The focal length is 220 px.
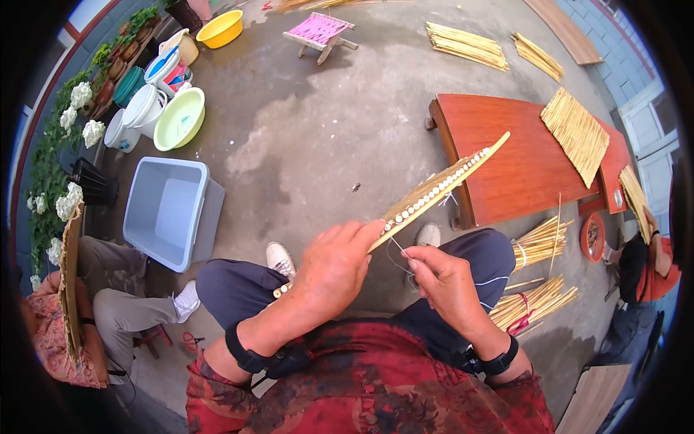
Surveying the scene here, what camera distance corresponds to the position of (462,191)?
2.018ft

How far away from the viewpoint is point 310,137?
32.91 inches

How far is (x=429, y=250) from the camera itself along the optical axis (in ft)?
0.829

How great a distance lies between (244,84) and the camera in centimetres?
89.5

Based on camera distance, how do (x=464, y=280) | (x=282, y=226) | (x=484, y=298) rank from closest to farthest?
(x=464, y=280)
(x=484, y=298)
(x=282, y=226)

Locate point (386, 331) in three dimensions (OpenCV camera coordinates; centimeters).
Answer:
(6.8, 20.3, 34.7)

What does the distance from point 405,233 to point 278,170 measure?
530 mm

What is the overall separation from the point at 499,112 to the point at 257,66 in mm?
1138

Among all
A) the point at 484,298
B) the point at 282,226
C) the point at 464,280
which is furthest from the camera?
the point at 282,226

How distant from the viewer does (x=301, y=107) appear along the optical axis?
2.833 ft

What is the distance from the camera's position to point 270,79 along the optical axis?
34.74 inches

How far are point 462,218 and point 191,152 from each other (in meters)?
1.200

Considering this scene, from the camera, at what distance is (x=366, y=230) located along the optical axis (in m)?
0.249

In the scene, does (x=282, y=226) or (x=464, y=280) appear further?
(x=282, y=226)

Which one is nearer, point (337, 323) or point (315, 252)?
point (315, 252)

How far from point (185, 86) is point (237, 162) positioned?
28.32 inches

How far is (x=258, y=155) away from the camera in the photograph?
835 mm

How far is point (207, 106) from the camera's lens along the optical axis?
2.988 feet

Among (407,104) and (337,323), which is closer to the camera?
(337,323)

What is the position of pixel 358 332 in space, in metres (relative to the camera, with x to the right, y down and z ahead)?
(0.019, 0.204, 0.349)

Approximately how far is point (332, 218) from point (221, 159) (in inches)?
22.54

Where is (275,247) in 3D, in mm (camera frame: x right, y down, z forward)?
(-245, 112, 728)

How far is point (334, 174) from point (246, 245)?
42.7cm
